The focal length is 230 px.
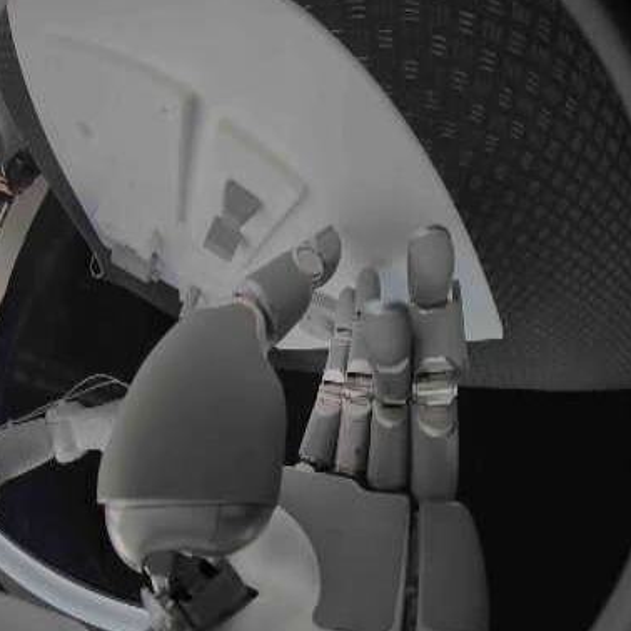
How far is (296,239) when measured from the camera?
6.14 inches

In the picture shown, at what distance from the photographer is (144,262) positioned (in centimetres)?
23.9

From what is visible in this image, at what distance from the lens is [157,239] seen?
0.21 m

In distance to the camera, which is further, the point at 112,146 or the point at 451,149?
the point at 112,146

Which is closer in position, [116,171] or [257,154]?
[257,154]

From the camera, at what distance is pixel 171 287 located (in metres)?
0.38

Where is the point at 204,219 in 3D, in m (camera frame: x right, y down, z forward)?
(-0.083, -0.060, 0.155)

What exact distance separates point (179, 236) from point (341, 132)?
17.9cm

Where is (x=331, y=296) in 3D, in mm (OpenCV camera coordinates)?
(14, -14, 203)

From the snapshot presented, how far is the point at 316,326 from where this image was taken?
0.740ft

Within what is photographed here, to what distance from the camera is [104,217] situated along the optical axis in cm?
17.4

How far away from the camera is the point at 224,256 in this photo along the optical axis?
0.15 m

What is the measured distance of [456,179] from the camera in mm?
89

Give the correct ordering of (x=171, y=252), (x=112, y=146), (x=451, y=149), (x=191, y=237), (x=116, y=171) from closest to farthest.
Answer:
(x=451, y=149)
(x=112, y=146)
(x=116, y=171)
(x=191, y=237)
(x=171, y=252)

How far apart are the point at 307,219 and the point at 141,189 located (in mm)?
136

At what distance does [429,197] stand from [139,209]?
0.755ft

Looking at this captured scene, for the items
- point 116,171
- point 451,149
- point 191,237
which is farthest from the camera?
point 191,237

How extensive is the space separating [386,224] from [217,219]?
0.354 feet

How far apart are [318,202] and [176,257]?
0.673 ft

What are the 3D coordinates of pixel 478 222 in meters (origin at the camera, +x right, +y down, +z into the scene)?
(0.086, -0.040, 0.101)

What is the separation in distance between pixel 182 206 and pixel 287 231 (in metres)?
0.09

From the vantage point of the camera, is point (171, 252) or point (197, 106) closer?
point (197, 106)

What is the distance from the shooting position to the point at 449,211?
0.343 feet
